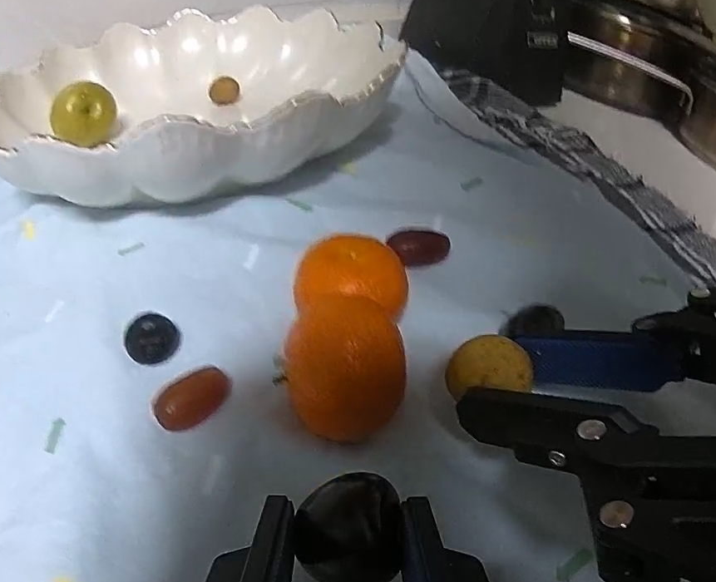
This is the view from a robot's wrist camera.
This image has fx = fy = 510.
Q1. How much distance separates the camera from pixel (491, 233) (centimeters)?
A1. 25.9

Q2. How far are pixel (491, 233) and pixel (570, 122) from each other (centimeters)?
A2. 24.9

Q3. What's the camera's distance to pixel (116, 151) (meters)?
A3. 0.198

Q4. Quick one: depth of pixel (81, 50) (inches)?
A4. 13.6

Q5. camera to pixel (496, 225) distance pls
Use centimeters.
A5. 26.4

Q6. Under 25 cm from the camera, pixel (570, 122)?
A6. No.

